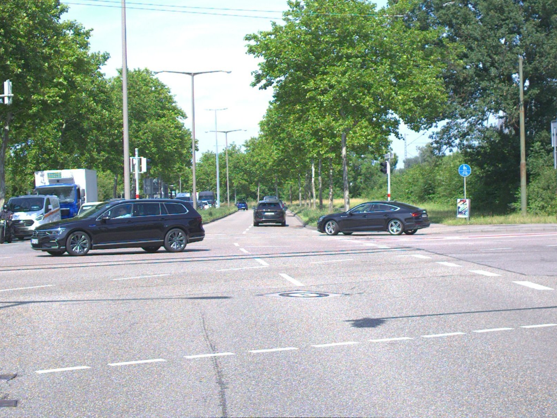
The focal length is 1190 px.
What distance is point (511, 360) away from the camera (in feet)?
34.5

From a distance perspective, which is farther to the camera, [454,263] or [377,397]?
[454,263]

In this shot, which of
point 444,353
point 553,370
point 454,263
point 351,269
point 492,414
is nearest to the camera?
point 492,414

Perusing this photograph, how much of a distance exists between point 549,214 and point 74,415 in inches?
1938

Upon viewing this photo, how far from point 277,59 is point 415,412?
52534 millimetres

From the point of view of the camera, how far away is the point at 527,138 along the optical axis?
65310mm

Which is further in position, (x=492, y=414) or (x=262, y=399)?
(x=262, y=399)

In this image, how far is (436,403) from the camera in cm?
842

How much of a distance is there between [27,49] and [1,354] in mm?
40168

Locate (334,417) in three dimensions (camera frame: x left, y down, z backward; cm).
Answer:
(-37, 138, -797)

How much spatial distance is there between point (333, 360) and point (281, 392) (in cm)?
162

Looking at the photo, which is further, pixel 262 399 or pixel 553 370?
pixel 553 370

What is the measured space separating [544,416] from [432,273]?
13.2 meters

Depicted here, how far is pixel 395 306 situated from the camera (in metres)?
15.3

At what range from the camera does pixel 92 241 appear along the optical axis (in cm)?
3123

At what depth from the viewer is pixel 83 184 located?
61.0 m

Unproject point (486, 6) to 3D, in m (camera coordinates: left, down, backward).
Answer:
(-12.19, -11.77, -69.71)

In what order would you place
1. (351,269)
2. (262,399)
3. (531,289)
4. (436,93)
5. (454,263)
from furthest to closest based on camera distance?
(436,93), (454,263), (351,269), (531,289), (262,399)

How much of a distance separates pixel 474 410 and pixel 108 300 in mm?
9035

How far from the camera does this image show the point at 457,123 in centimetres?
7171

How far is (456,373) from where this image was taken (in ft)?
32.2

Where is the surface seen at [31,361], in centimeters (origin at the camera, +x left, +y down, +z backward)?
(218, 133, -1056)

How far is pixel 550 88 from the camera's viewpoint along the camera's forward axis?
213ft
